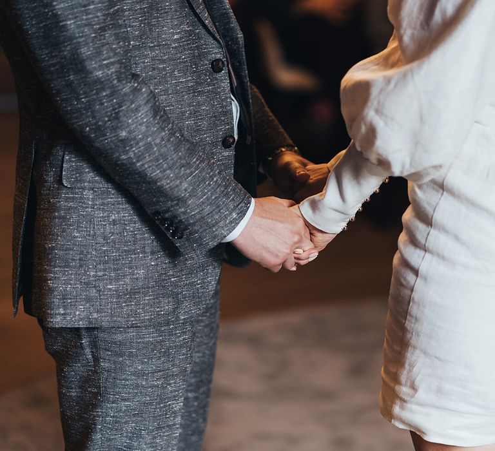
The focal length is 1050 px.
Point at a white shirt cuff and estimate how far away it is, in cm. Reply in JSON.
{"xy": [240, 224], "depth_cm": 172.8}
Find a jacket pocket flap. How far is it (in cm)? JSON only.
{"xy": [84, 172], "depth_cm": 169.8}
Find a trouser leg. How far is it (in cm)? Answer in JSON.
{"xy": [122, 385], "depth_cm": 174.6}
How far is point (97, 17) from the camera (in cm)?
156.6
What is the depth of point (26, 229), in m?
1.806
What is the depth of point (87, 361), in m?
1.744
